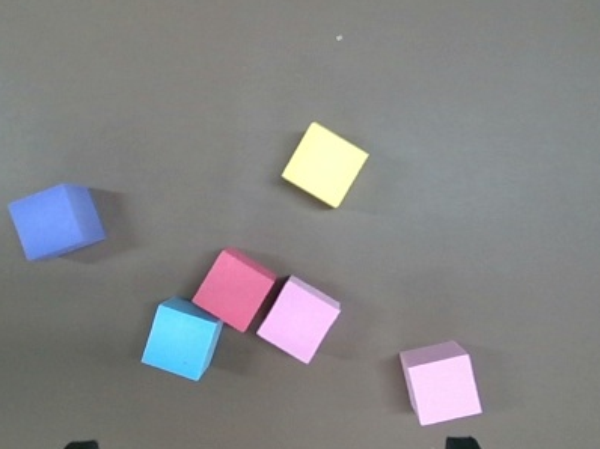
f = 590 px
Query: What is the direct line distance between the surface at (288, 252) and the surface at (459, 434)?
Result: Best guess: 270 millimeters.
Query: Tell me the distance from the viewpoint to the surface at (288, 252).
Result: I'd say 627 millimeters.
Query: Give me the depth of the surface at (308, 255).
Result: About 626 millimeters.
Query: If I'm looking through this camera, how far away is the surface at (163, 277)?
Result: 632 millimeters, roughly.
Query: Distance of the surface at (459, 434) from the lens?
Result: 621 millimeters or so.
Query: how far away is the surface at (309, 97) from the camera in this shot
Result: The depth is 622 millimeters.
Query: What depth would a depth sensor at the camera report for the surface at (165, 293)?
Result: The camera is 632 millimeters from the surface at (165, 293).
